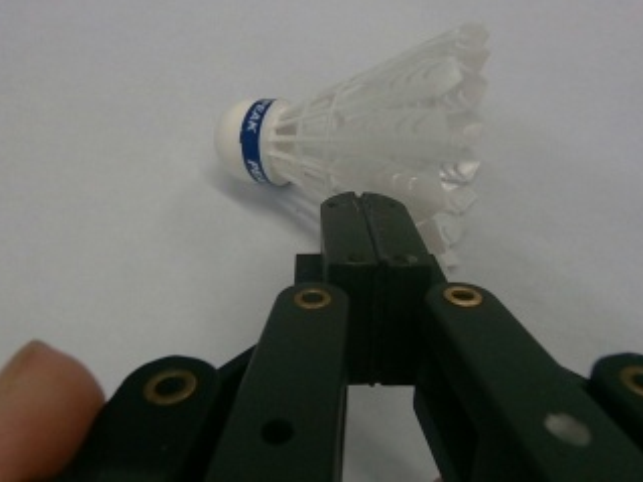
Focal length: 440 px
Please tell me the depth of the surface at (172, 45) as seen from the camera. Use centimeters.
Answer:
18.3 centimeters.
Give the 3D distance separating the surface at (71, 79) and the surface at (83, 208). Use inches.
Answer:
2.5 inches.
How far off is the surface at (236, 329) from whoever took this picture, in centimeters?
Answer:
12.7 centimeters.
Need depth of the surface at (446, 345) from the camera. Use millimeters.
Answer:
67 millimeters.
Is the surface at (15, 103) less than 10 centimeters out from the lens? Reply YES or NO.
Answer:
NO.
